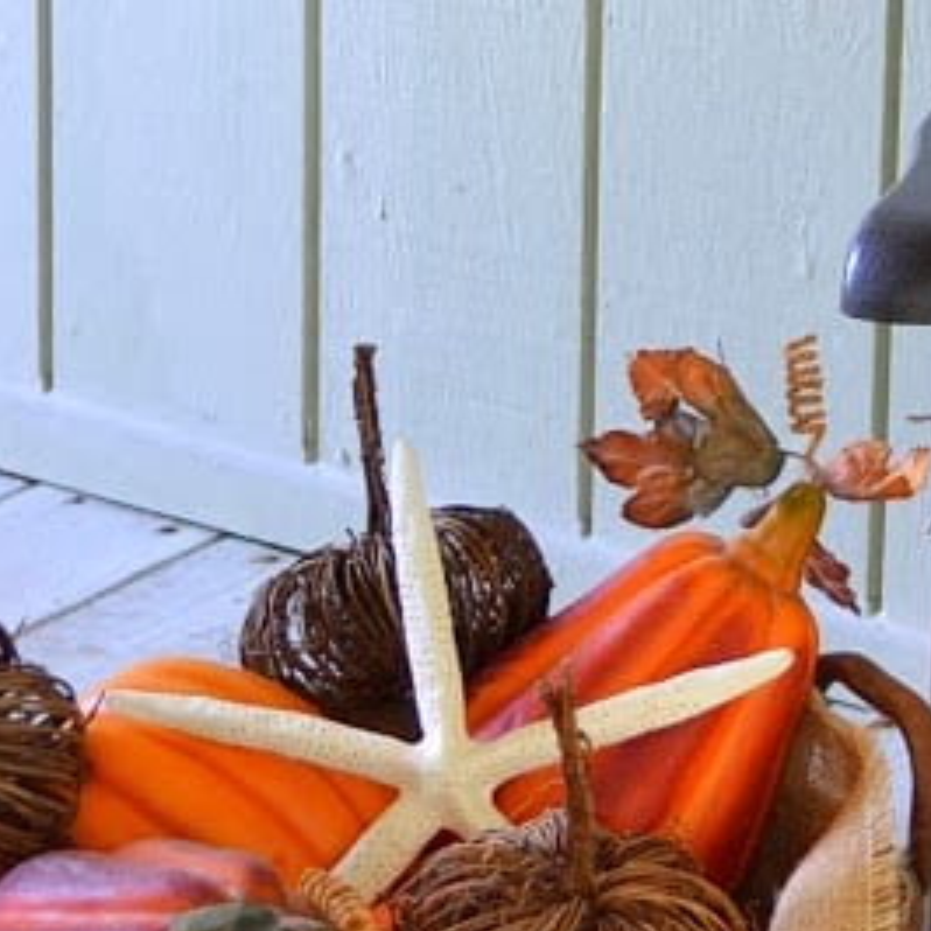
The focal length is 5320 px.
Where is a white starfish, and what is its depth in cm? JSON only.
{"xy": [446, 740], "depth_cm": 190.6}
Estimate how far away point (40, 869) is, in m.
1.853
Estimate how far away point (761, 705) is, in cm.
196.1
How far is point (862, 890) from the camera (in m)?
1.914
